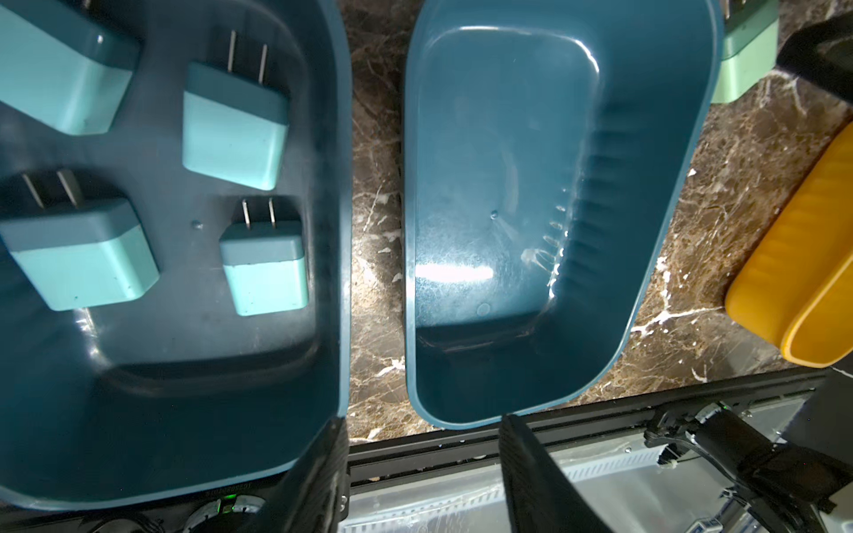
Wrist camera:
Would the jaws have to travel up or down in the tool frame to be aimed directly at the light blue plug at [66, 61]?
up
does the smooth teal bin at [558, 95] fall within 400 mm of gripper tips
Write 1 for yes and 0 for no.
1
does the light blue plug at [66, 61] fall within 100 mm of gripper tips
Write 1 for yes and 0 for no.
0
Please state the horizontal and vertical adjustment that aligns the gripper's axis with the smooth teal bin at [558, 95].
92 mm to the right and 90 mm up
